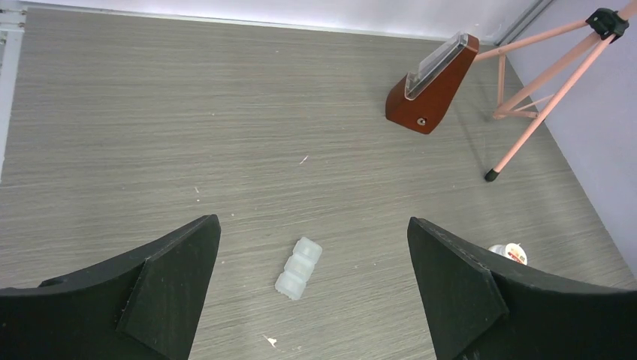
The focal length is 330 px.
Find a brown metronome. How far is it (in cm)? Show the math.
Pixel: (421, 95)
Edges: (405, 126), (451, 38)
Size in pixels = sqrt((451 - 405)^2 + (126 - 38)^2) = 99 px
Actual size: about 18.3 cm
Depth = focal length * actual size / size in pixels = 330 * 18.3 / 99 = 61.0 cm
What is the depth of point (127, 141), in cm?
49.8
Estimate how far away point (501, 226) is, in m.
0.646
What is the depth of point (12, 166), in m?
0.438
